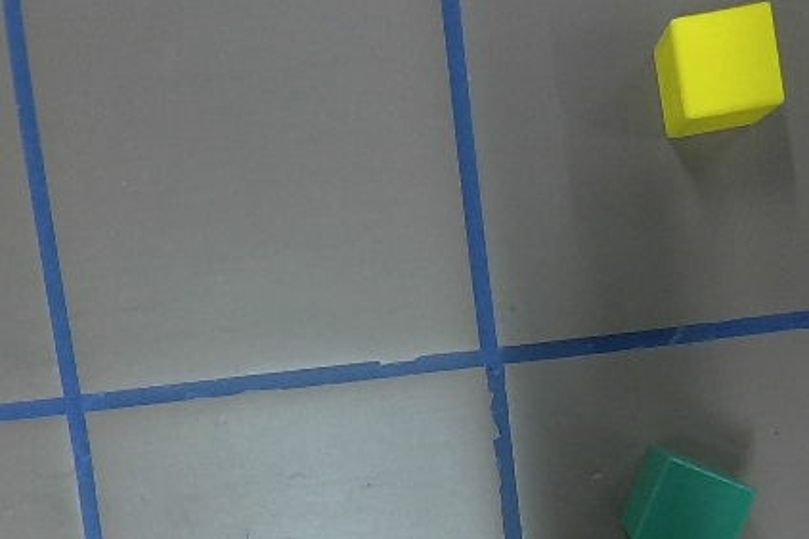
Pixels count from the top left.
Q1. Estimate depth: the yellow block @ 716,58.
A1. 43.8 centimeters

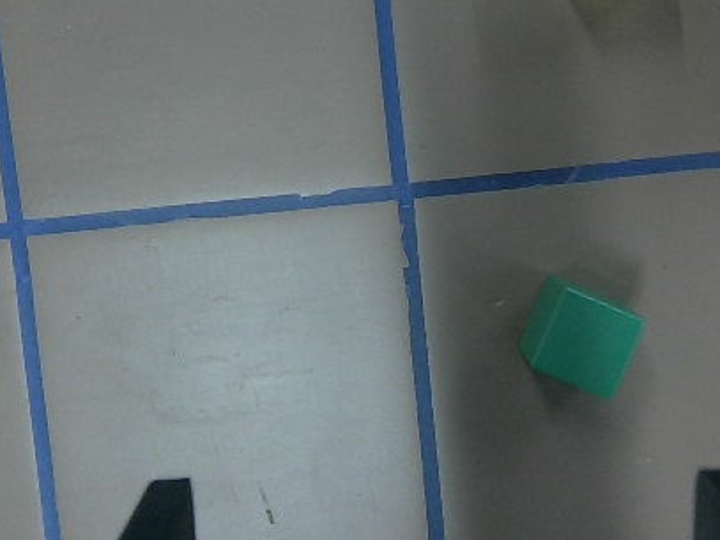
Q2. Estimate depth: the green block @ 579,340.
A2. 45.8 centimeters

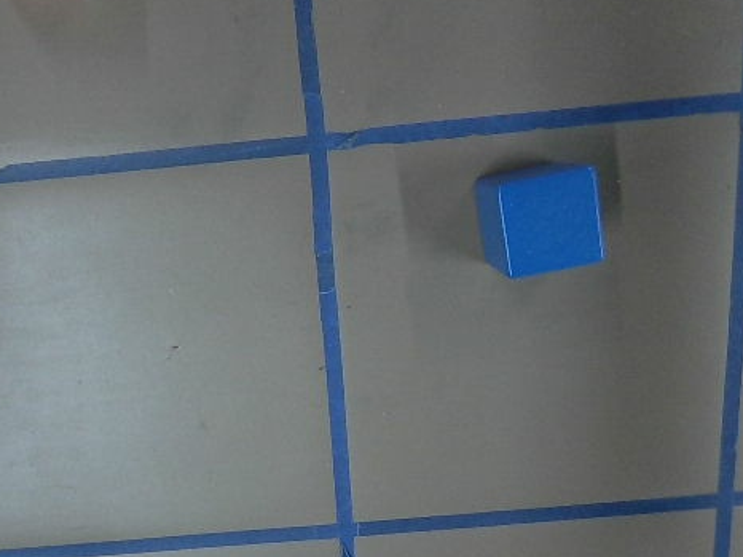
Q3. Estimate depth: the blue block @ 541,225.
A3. 37.2 centimeters

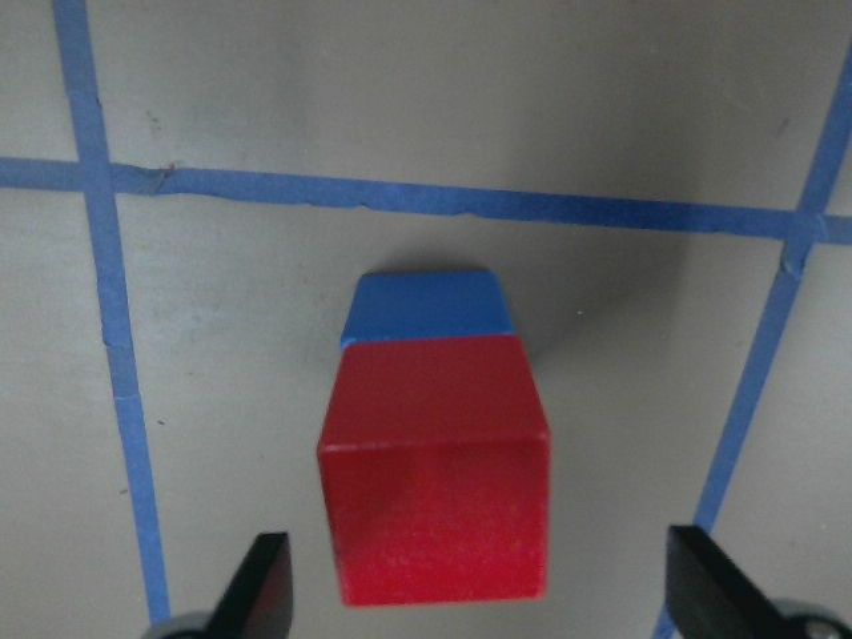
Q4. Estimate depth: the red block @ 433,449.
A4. 12.6 centimeters

